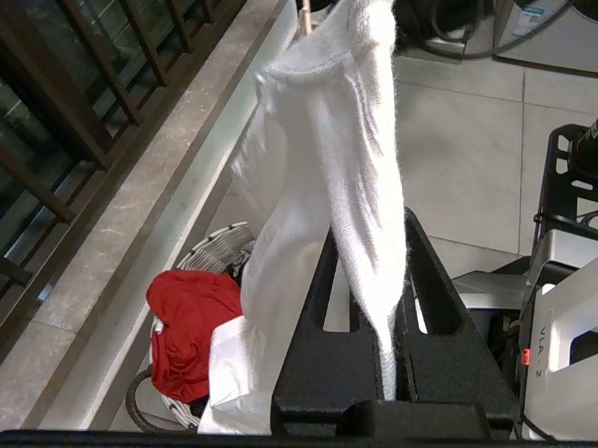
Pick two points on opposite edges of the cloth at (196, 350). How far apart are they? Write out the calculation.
Actual size ≈ 20.1 cm
Edges: (191, 271), (199, 398)
Size in pixels = √((199 - 191)² + (398 - 271)²) = 127 px
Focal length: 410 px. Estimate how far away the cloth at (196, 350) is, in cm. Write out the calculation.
Depth = focal length × actual size / size in pixels = 410 × 20.1 / 127 = 64.9 cm
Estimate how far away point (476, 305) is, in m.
0.781
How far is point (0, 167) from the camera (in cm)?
64.7
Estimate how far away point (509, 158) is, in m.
1.265
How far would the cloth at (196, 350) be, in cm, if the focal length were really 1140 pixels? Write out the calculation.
Depth = focal length × actual size / size in pixels = 1140 × 20.1 / 127 = 180.4 cm
